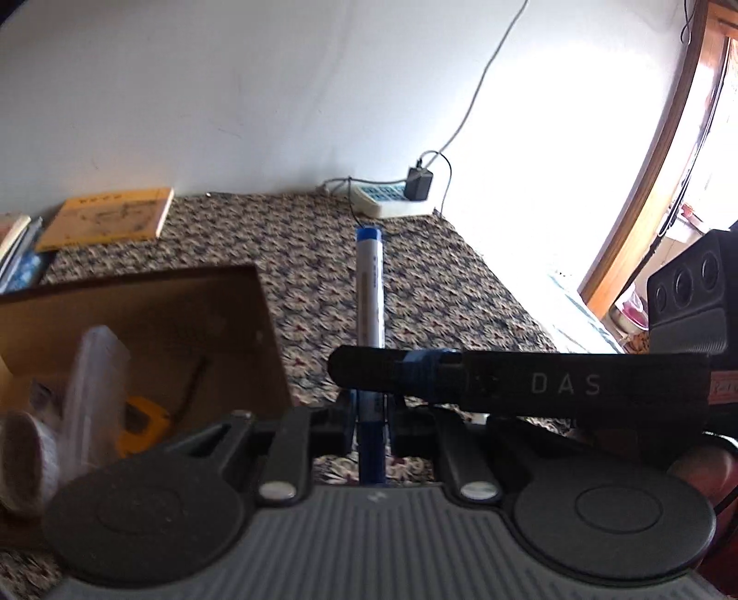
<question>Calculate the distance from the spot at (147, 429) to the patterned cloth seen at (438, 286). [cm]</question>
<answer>approx 42.9 cm</answer>
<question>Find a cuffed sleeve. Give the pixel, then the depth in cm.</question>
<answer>I don't see any cuffed sleeve in this image.</answer>
